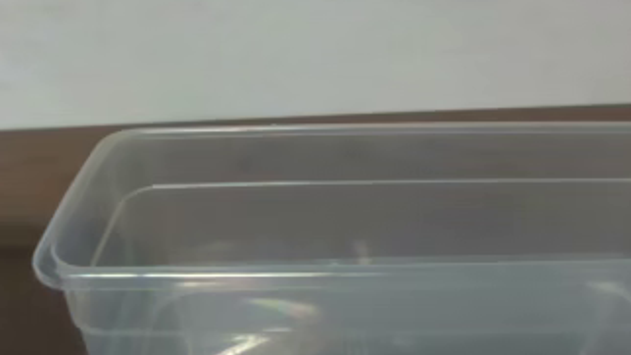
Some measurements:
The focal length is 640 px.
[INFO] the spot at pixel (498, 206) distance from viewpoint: 36.9 centimeters
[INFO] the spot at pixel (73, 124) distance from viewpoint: 60.9 centimeters
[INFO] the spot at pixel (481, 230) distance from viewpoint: 37.5 centimeters
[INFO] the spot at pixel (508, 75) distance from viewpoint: 61.9 centimeters
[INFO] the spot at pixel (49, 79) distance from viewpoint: 58.6 centimeters
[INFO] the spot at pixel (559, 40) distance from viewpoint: 60.4 centimeters
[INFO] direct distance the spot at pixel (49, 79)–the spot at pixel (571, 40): 48.7 centimeters
